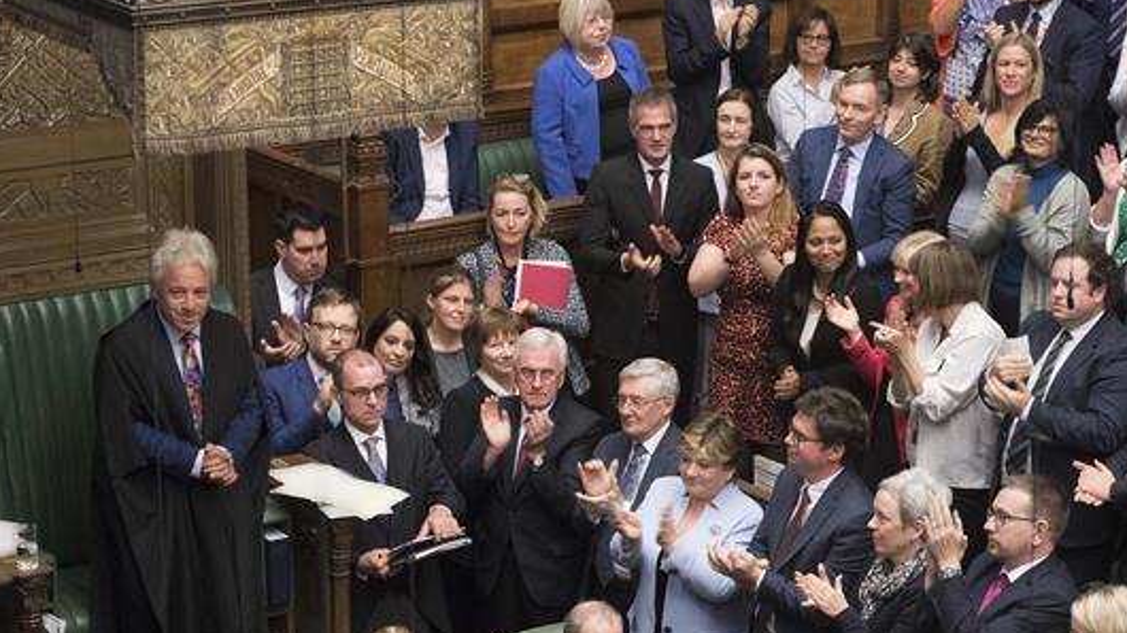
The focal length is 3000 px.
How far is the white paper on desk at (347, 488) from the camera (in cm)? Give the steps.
Edges: (269, 470), (392, 512)
Physical size ~ 33.7 cm
Size in the image = sqrt((392 - 269)**2 + (512 - 470)**2) = 130 px
Depth = focal length * physical size / size in the image = 3000 * 33.7 / 130 = 777.7 cm
